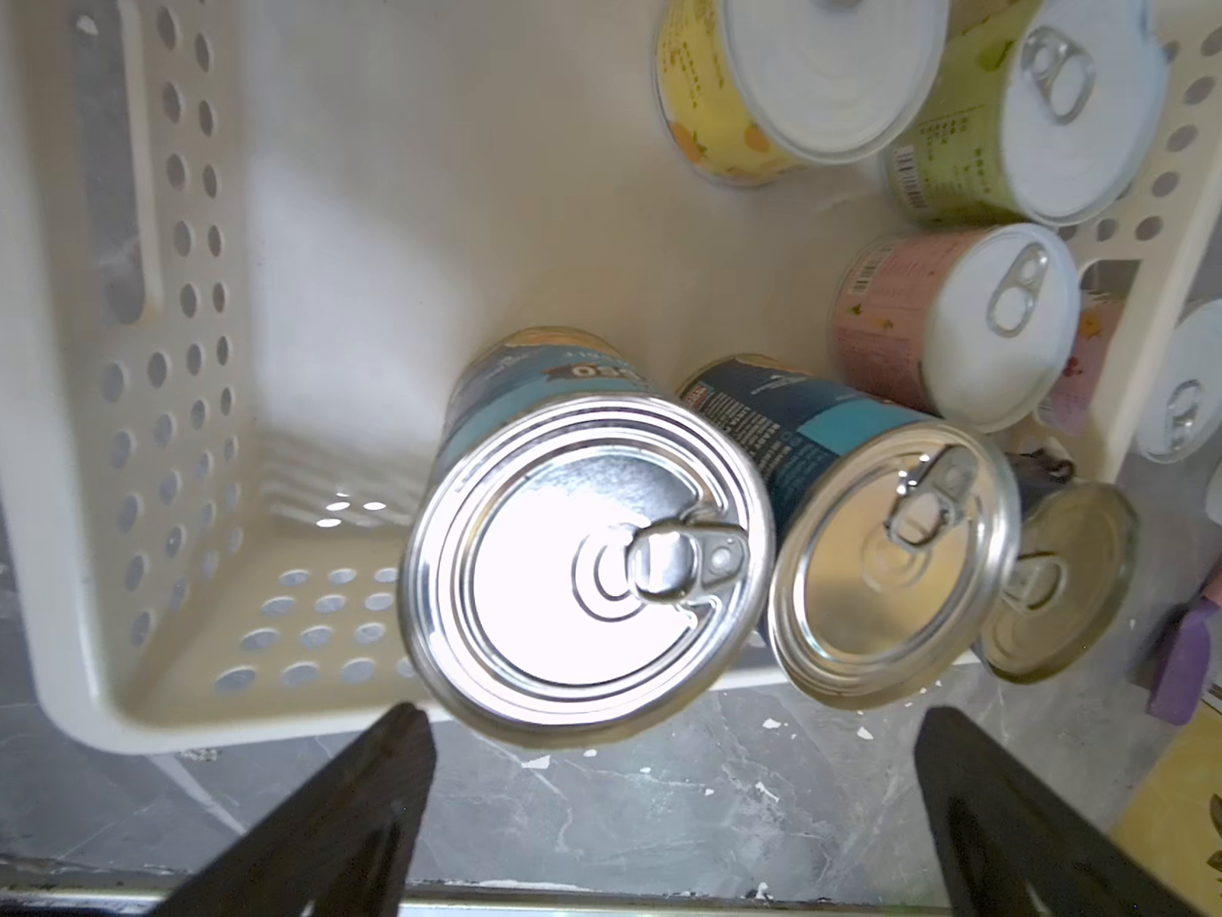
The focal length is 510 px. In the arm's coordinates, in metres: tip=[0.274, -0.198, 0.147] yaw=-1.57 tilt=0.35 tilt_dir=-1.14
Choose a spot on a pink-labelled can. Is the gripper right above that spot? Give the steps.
Pink-labelled can: pixel (955, 319)
Spot straight below the gripper: (629, 638)
Error right in the image ≈ 0.143 m
Error up in the image ≈ 0.059 m
Image right, in the arm's axes = (cos(yaw), sin(yaw)) = (cos(-1.57), sin(-1.57)) = (0.001, -1.000)
Image up, in the arm's axes = (-sin(yaw), cos(yaw)) = (1.000, 0.001)
Move = error right × image right + error up × image up = 0.143 × (0.001, -1.000) + 0.059 × (1.000, 0.001) = (0.059, -0.143) m
New position = tip + move = (0.274, -0.198) + (0.059, -0.143) = (0.333, -0.341) m
Length of the move = √(0.059² + (-0.143)²) = 0.155 m
Lined up (within 0.02 m)? 0.155 ≥ 0.02, so no
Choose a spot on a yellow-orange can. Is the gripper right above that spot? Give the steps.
Yellow-orange can: pixel (792, 84)
Spot straight below the gripper: (629, 638)
Error right in the image ≈ 0.068 m
Error up in the image ≈ 0.125 m
Image right, in the arm's axes = (cos(yaw), sin(yaw)) = (cos(-1.57), sin(-1.57)) = (0.001, -1.000)
Image up, in the arm's axes = (-sin(yaw), cos(yaw)) = (1.000, 0.001)
Move = error right × image right + error up × image up = 0.068 × (0.001, -1.000) + 0.125 × (1.000, 0.001) = (0.125, -0.068) m
New position = tip + move = (0.274, -0.198) + (0.125, -0.068) = (0.399, -0.266) m
Length of the move = √(0.125² + (-0.068)²) = 0.142 m
Lined up (within 0.02 m)? 0.142 ≥ 0.02, so no
